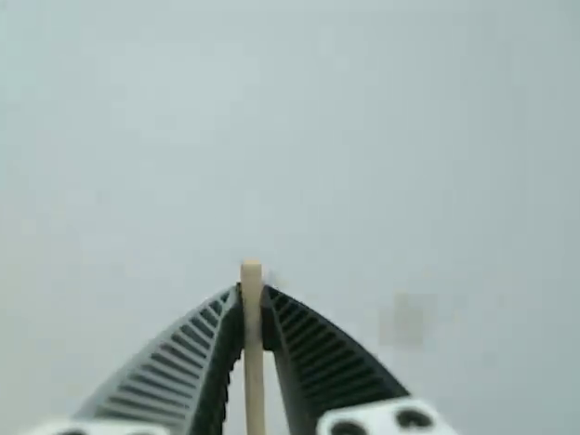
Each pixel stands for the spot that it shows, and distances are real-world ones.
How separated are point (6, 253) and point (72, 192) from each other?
0.083m

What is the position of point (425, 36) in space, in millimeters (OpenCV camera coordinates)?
(124, -166, 391)

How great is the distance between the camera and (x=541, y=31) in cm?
38.8

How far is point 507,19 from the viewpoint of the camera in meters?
0.388

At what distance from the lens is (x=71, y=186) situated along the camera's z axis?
38.1 centimetres

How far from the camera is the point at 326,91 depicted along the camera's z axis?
39.7 cm

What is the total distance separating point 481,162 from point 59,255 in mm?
403

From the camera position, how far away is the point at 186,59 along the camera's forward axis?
38.9cm

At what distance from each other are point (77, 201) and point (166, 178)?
0.082 meters

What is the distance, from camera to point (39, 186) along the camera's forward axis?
1.238 ft

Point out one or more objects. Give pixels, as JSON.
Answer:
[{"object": "wooden chopstick", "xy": [253, 369]}]

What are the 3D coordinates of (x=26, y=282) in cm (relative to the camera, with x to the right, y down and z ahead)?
(-24.4, 6.0, 38.8)

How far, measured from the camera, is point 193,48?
1.274 ft

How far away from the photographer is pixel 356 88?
1.311 ft

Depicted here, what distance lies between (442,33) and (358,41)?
0.077 m
